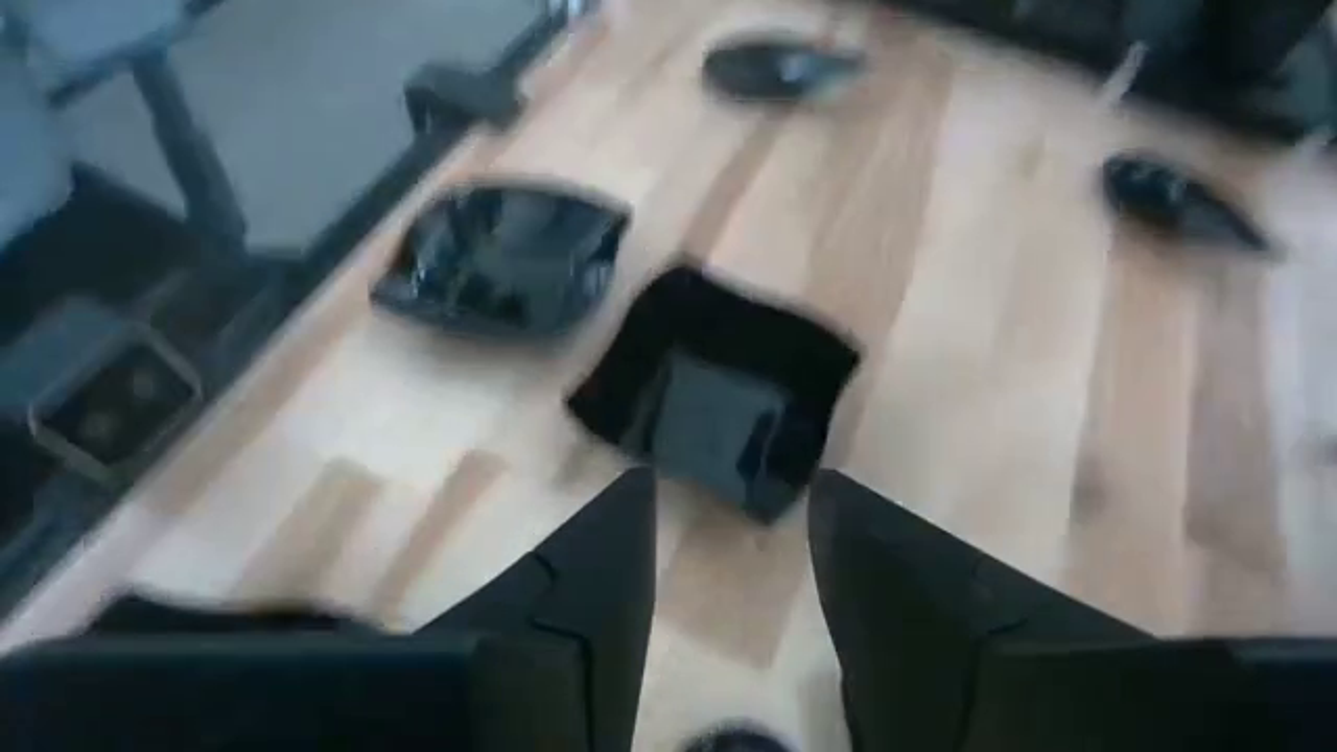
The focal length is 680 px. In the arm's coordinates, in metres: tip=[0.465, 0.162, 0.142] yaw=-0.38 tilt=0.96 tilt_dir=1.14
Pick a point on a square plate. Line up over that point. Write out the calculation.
Square plate: pixel (721, 397)
Going straight down, the gripper lands at: (674, 671)
Error right in the image: about 0.016 m
Error up in the image: about 0.097 m
Image right, in the arm's axes = (cos(yaw), sin(yaw)) = (cos(-0.38), sin(-0.38)) = (0.929, -0.371)
Image up, in the arm's axes = (-sin(yaw), cos(yaw)) = (0.371, 0.929)
Move = error right * image right + error up * image up = 0.016 * (0.929, -0.371) + 0.097 * (0.371, 0.929) = (0.051, 0.084) m
New position = tip + move = (0.465, 0.162) + (0.051, 0.084) = (0.516, 0.246) m
Distance to move = sqrt(0.051^2 + 0.084^2) = 0.098 m
Lined up to begin with (within 0.02 m)? 0.098 >= 0.02, so no
